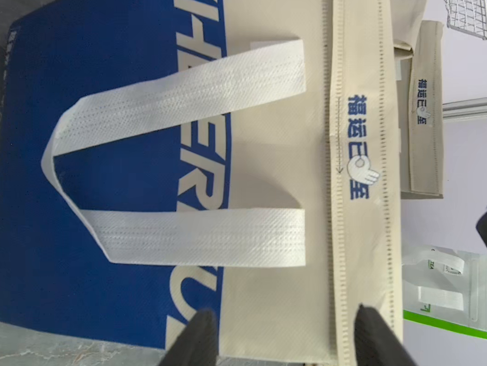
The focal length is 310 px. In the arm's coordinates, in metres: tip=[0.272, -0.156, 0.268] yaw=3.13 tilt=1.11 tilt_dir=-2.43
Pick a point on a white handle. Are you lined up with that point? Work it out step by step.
White handle: pixel (255, 238)
Spot straight below the gripper: (70, 274)
Gap right in the picture ≈ 0.029 m
Gap up in the picture ≈ 0.020 m
Picture right, in the arm's axes = (cos(yaw), sin(yaw)) = (cos(3.13), sin(3.13)) = (-1.000, 0.012)
Picture up, in the arm's axes = (-sin(yaw), cos(yaw)) = (-0.012, -1.000)
Move = gap right · picture right + gap up · picture up = 0.029 · (-1.000, 0.012) + 0.020 · (-0.012, -1.000) = (-0.029, -0.020) m
Target = tip + move = (0.272, -0.156) + (-0.029, -0.020) = (0.243, -0.176) m
Distance to move = √((-0.029)² + (-0.020)²) = 0.035 m
Lined up (within 0.02 m)? 0.035 ≥ 0.02, so no
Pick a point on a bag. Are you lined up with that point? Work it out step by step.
Bag: pixel (188, 155)
Spot straight below the gripper: (70, 274)
Gap right in the picture ≈ 0.019 m
Gap up in the picture ≈ 0.058 m
Picture right, in the arm's axes = (cos(yaw), sin(yaw)) = (cos(3.13), sin(3.13)) = (-1.000, 0.012)
Picture up, in the arm's axes = (-sin(yaw), cos(yaw)) = (-0.012, -1.000)
Move = gap right · picture right + gap up · picture up = 0.019 · (-1.000, 0.012) + 0.058 · (-0.012, -1.000) = (-0.020, -0.058) m
Target = tip + move = (0.272, -0.156) + (-0.020, -0.058) = (0.252, -0.214) m
Distance to move = √((-0.020)² + (-0.058)²) = 0.061 m
Lined up (within 0.02 m)? 0.061 ≥ 0.02, so no
